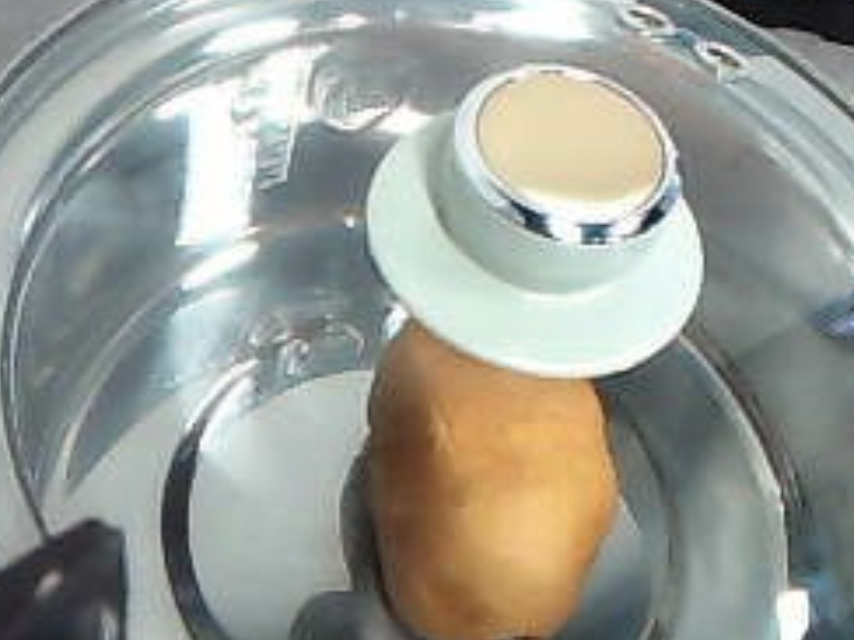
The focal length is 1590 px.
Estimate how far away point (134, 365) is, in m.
0.41
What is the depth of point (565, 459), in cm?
37.7
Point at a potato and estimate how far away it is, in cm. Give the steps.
Pixel: (488, 459)
Endpoints: (368, 467), (601, 543)
Span in the image = √((601 − 368)² + (543 − 467)²) = 245 px
Actual span ≈ 6.1 cm
Depth = focal length × actual span / span in the image = 1590 × 6.1 / 245 = 39.6 cm
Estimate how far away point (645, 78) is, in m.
0.42
